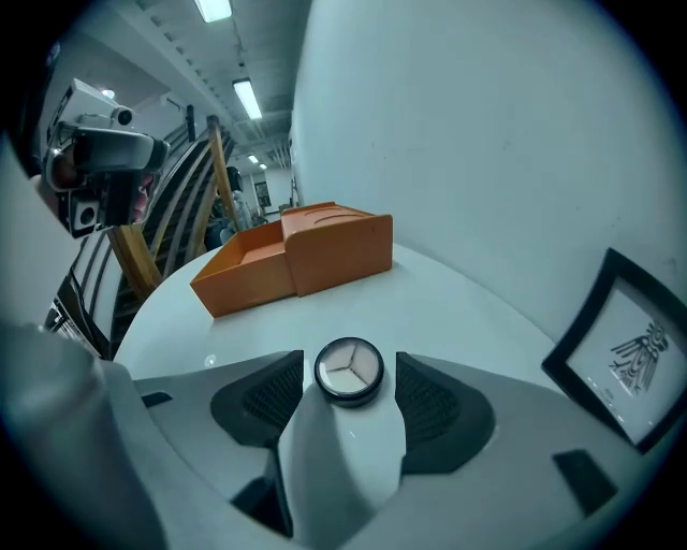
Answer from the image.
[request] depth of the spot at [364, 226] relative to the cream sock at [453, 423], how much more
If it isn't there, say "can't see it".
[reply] can't see it
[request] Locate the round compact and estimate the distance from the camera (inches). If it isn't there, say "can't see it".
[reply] [349, 372], 4.1 in
